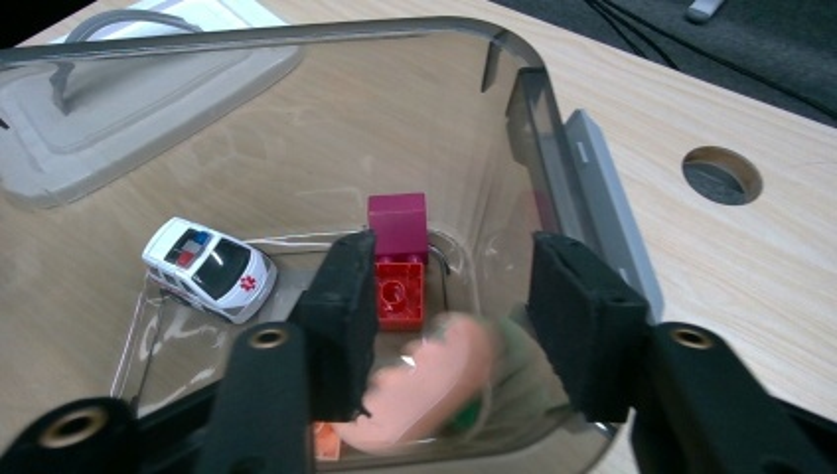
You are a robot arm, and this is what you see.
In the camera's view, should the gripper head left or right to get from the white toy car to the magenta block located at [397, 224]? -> Right
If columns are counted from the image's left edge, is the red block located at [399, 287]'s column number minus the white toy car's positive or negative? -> Positive
